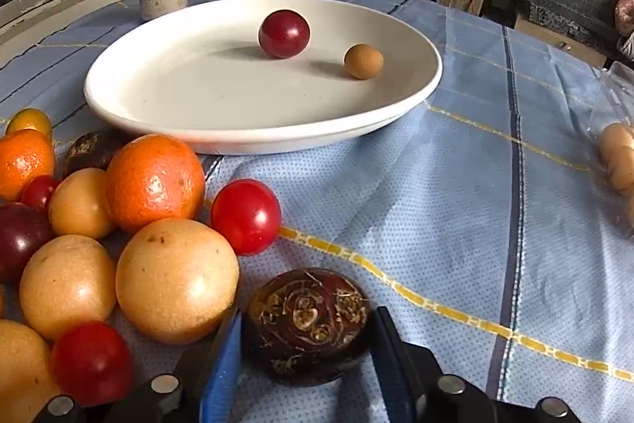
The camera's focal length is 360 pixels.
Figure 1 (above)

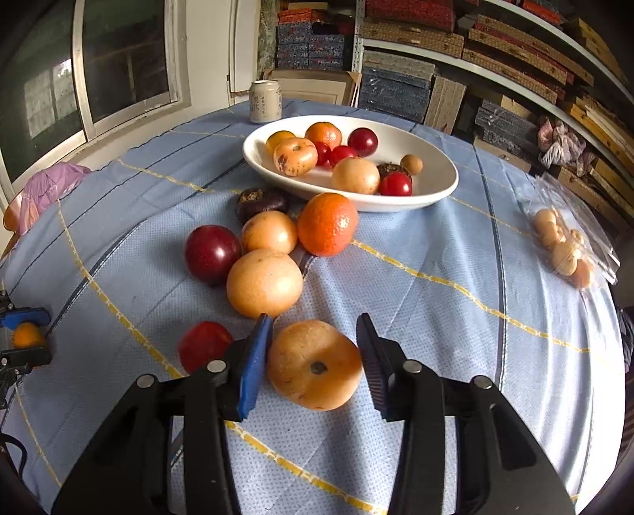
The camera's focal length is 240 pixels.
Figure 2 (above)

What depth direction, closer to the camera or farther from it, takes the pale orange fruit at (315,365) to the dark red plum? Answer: farther
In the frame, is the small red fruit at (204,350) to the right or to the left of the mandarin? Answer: left
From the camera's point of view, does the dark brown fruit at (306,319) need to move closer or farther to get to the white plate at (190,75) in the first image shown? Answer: farther
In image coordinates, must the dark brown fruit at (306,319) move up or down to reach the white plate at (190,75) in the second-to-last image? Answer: up
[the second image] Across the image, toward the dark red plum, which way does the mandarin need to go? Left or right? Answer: left
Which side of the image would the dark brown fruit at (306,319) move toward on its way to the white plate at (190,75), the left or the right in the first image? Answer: left
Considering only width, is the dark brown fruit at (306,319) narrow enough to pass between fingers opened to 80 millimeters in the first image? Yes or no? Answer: yes
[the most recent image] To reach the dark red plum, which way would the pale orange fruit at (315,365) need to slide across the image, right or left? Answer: left
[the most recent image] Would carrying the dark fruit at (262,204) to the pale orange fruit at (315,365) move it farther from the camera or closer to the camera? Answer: closer
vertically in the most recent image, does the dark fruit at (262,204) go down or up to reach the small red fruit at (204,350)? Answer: down
